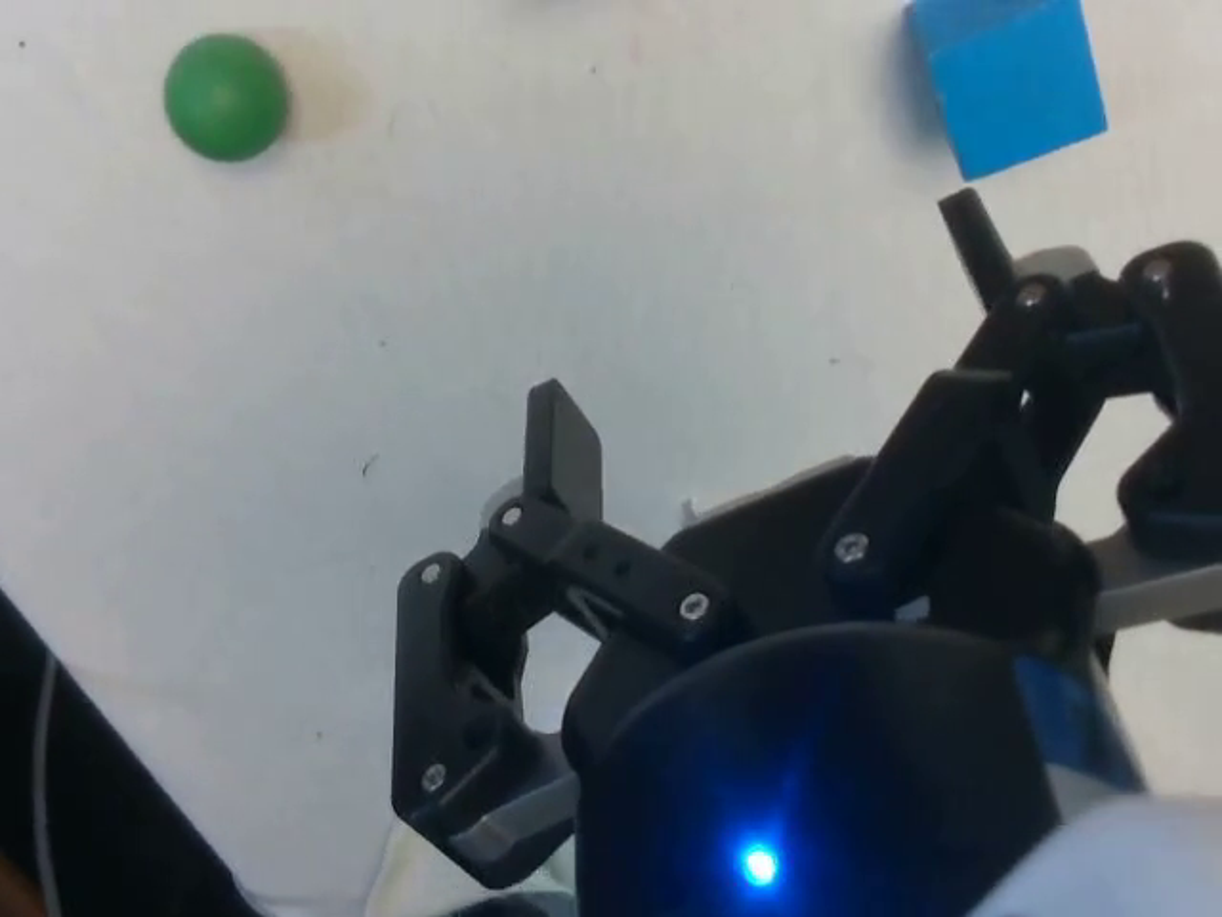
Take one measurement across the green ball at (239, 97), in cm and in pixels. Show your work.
Physical size ≈ 4.4 cm
Endpoints: (163, 97), (291, 97)
Size in the image = 291 − 163 = 128 px
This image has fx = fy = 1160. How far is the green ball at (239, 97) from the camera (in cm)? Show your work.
Depth = focal length × physical size / size in the image = 1160 × 4.4 / 128 = 39.9 cm
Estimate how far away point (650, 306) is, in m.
0.50
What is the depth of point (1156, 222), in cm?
46.2
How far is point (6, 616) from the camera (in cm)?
65.9
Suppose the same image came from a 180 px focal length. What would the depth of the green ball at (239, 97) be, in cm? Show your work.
Depth = focal length × physical size / size in the image = 180 × 4.4 / 128 = 6.2 cm
